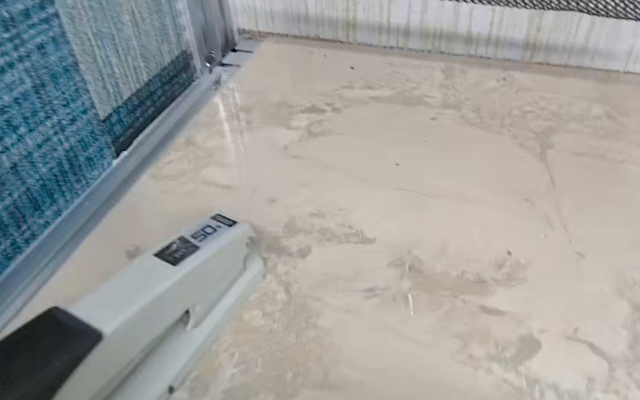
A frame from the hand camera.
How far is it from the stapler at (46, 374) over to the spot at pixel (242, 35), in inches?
15.2

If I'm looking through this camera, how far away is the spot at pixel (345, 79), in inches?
14.3

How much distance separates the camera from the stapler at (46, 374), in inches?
6.0

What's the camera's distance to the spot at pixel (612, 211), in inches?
9.6

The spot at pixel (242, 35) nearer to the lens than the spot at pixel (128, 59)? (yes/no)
No.

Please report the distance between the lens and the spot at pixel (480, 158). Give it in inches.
11.3

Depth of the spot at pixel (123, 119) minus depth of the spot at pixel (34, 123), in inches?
2.3

